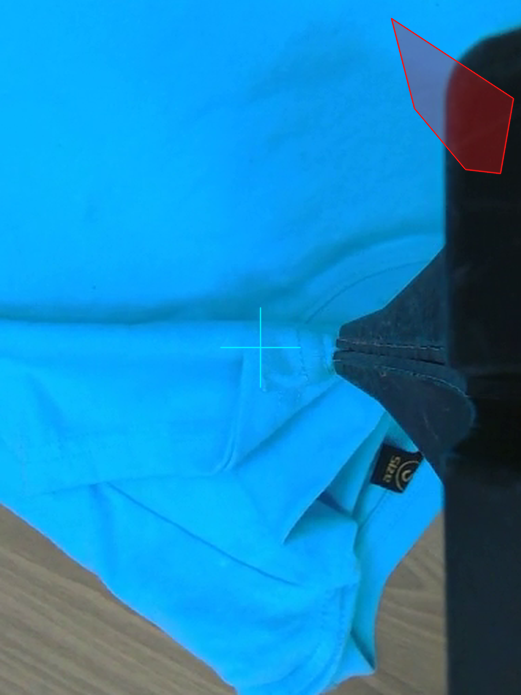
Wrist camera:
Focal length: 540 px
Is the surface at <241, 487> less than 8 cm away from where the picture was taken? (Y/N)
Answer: N
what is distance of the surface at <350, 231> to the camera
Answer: 19.0 cm
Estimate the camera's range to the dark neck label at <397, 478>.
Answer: 20.4 cm
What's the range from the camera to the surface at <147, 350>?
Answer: 19.4 cm
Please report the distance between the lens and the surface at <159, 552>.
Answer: 21.1 cm
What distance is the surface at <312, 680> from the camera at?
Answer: 20.8 cm
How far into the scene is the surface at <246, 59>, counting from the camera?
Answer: 18.4 cm
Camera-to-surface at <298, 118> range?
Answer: 18.5 cm
